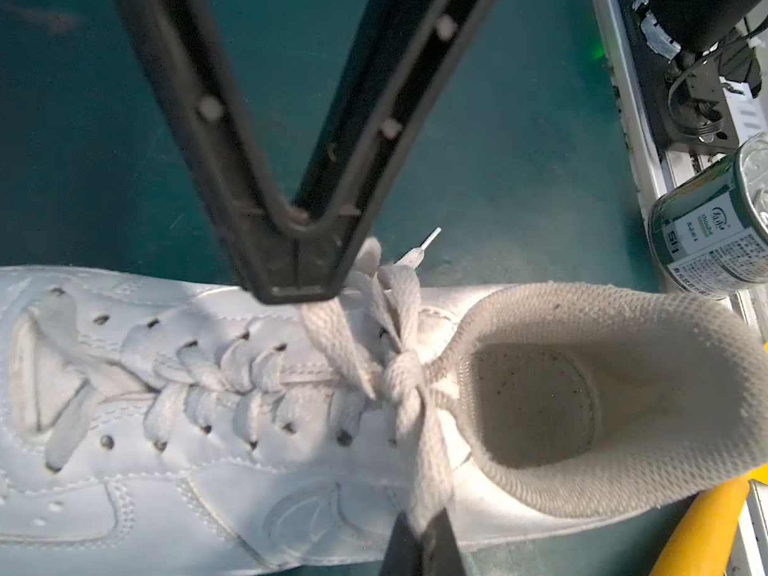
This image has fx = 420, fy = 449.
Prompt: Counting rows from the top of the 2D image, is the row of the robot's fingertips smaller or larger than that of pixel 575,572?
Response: smaller

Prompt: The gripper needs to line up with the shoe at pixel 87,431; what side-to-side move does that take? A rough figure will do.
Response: left 8 cm

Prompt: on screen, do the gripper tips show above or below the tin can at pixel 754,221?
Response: below

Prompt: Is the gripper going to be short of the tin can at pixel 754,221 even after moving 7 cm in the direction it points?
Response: yes

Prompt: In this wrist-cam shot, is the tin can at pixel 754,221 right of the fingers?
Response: yes

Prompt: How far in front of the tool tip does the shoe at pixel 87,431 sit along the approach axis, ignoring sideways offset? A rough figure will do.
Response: 2 cm

